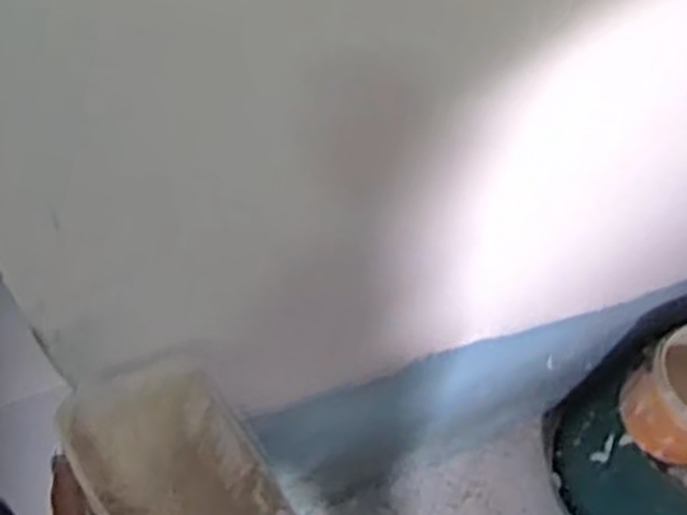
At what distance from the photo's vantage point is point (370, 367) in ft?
3.422

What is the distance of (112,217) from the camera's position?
0.558m

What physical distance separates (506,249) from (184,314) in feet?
1.181

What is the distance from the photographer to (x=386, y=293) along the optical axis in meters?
0.875

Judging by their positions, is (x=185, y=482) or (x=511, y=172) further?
(x=511, y=172)

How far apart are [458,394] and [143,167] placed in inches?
36.64

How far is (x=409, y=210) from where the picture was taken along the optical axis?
0.723 m

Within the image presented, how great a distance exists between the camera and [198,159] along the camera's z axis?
1.720 ft

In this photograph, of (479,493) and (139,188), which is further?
(479,493)

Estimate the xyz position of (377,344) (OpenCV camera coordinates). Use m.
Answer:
(0.037, 0.095, 0.985)

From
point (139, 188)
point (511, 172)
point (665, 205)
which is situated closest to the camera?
point (139, 188)

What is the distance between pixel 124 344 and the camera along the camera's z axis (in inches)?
28.16

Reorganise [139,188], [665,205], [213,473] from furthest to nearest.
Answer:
[665,205]
[213,473]
[139,188]

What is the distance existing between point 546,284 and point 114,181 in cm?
69.8

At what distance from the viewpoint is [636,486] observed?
4.786 feet

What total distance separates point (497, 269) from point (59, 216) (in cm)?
55.7

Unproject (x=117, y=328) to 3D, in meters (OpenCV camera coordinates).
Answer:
(-0.177, 0.055, 0.690)

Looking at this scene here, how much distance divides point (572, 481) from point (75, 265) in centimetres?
126.7

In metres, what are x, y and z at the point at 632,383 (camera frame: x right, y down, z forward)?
(0.433, 0.187, 1.389)

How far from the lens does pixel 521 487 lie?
5.637ft

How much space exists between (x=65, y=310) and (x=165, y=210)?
0.123m

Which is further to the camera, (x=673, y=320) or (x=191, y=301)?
(x=673, y=320)

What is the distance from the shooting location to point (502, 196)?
0.788 metres
